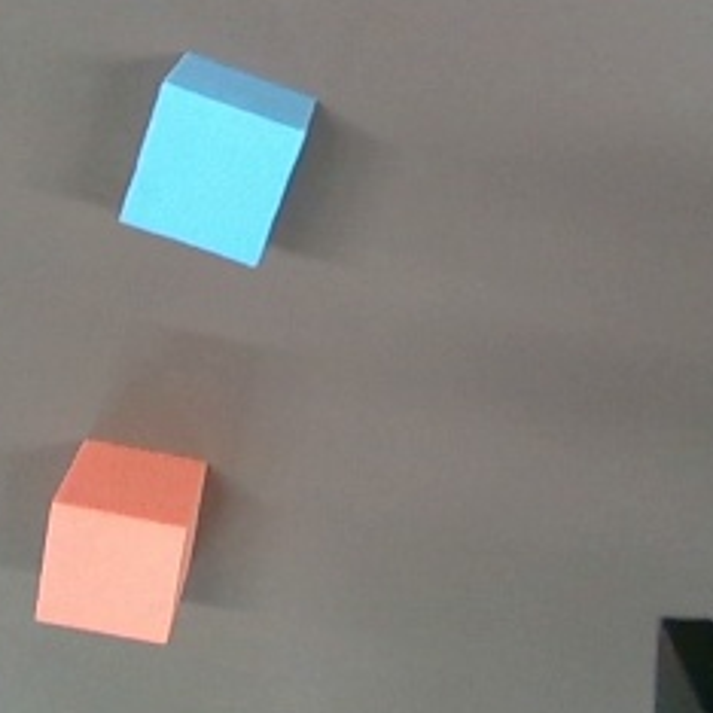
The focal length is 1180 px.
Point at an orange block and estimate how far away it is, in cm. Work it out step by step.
Pixel: (126, 507)
Edges: (102, 633), (136, 450)
Apparent size = √((136 - 102)² + (633 - 450)²) = 186 px
True size ≈ 8.3 cm
Distance from the camera = focal length × true size / apparent size = 1180 × 8.3 / 186 = 52.7 cm
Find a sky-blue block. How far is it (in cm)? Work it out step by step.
Pixel: (227, 126)
Edges: (147, 134), (289, 183)
Apparent size = √((289 - 147)² + (183 - 134)²) = 150 px
True size ≈ 5.8 cm
Distance from the camera = focal length × true size / apparent size = 1180 × 5.8 / 150 = 45.6 cm
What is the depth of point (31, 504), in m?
0.580
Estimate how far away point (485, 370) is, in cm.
55.8
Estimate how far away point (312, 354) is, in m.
0.555
